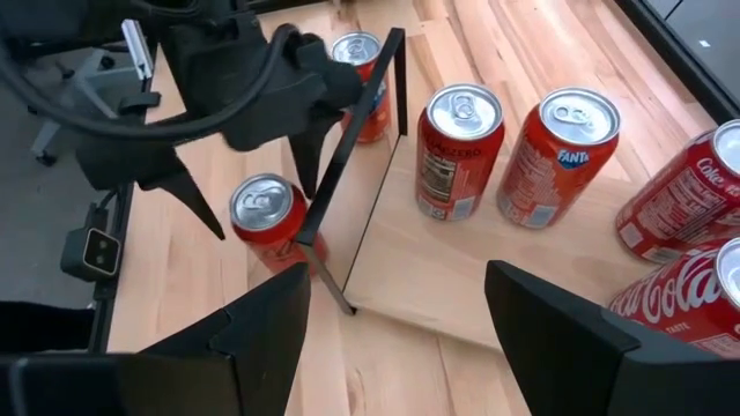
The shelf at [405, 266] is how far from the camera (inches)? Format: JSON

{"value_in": 13.8}

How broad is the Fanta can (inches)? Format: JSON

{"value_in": 2.5}

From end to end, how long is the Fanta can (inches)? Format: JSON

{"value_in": 5.2}

